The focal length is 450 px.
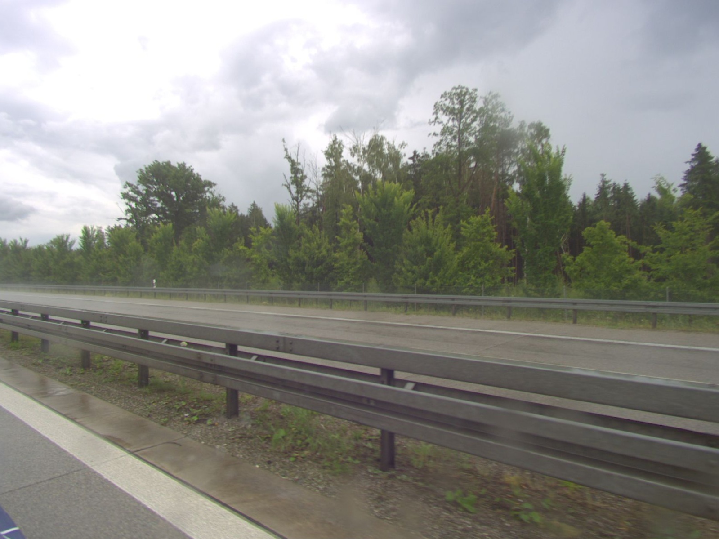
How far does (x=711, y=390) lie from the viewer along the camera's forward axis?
88.3 inches

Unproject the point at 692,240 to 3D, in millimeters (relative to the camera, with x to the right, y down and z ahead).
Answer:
(10967, -938, 15640)

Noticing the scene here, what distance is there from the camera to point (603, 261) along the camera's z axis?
56.2 ft

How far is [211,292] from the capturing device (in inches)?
1017

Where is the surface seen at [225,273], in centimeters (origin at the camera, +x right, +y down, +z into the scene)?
(-922, 27, 3030)

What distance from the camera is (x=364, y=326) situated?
13.7 metres

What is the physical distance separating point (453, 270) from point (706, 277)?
349 inches

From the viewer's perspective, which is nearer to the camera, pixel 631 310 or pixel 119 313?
pixel 631 310

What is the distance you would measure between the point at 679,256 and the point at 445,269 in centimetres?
893

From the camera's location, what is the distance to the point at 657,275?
16.3 m

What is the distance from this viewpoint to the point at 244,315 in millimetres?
17133

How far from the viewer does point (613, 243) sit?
1689cm

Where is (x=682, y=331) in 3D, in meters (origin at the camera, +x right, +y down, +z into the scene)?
(8.41, 1.59, 12.34)

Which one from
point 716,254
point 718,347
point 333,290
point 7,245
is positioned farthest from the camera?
point 7,245

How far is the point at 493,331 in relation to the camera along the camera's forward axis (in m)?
12.8

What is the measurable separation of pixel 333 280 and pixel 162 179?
180 feet

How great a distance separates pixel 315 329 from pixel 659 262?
501 inches

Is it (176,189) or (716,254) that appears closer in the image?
(716,254)

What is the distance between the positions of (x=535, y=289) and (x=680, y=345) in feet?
27.5

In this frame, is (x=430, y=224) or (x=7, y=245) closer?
(x=430, y=224)

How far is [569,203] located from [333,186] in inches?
1569

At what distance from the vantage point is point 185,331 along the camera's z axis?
12.7 m

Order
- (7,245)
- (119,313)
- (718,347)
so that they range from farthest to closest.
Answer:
(7,245)
(119,313)
(718,347)
